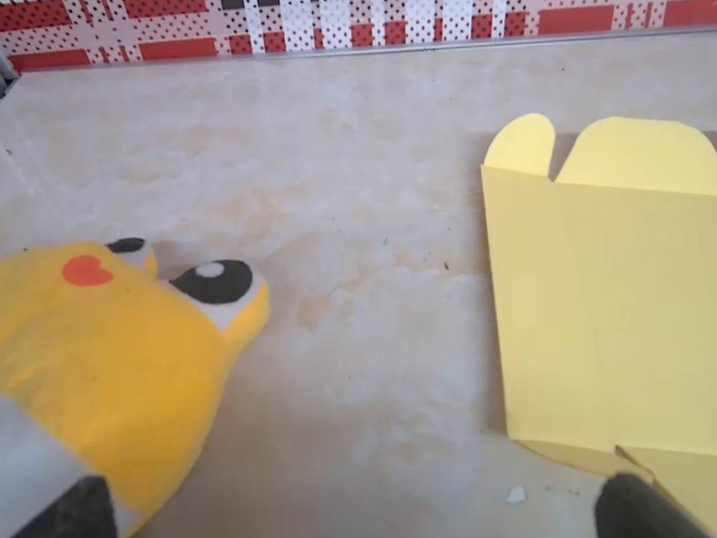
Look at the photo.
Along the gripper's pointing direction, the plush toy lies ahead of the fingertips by 4.4 cm.
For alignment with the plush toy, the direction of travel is left.
